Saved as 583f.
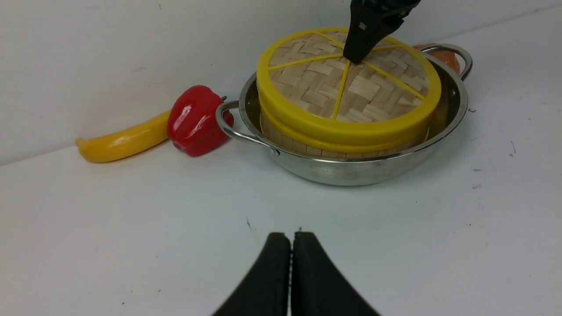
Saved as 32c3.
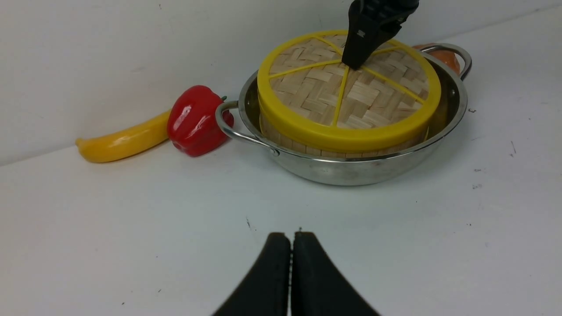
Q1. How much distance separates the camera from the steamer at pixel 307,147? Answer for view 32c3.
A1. 17.1 inches or so.

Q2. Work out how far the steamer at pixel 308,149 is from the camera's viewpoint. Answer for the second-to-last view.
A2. Close to 17.1 inches.

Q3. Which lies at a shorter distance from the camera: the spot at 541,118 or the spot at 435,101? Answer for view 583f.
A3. The spot at 435,101 is closer.

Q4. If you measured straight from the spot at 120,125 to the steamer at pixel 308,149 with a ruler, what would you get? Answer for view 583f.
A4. Best guess: 12.4 inches.

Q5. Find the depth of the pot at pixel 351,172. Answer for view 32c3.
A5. The depth is 16.6 inches.

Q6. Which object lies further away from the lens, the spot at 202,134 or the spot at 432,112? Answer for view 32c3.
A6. That would be the spot at 202,134.

